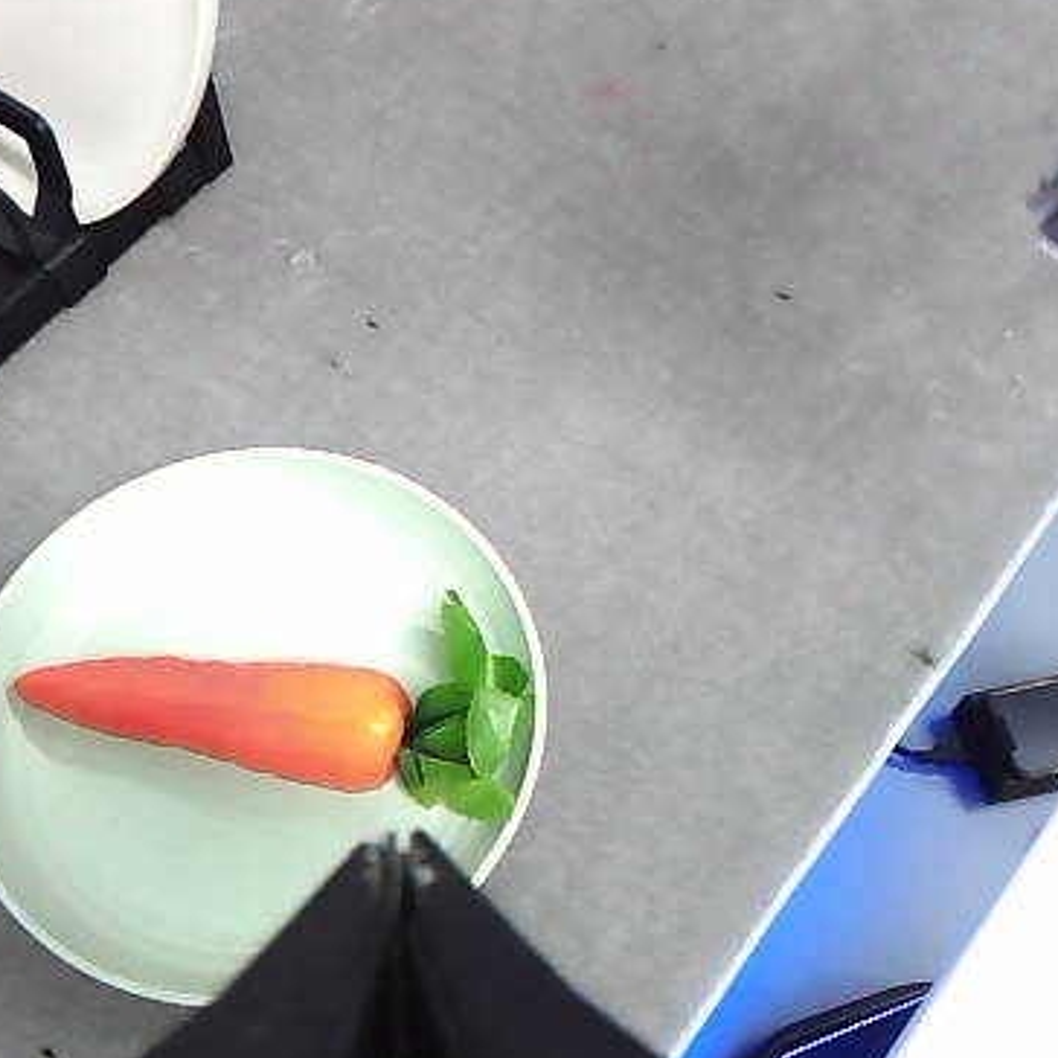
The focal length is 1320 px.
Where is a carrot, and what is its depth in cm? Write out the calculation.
Position in the image: (300, 722)
Edges: (57, 665), (401, 739)
Apparent size = sqrt((401 - 57)**2 + (739 - 665)**2) = 352 px
Actual size ~ 12.4 cm
Distance = focal length * actual size / apparent size = 1320 * 12.4 / 352 = 46.5 cm
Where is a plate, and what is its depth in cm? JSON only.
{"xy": [152, 867], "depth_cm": 44.5}
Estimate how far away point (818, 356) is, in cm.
51.1
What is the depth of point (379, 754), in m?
0.43
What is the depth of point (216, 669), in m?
0.45
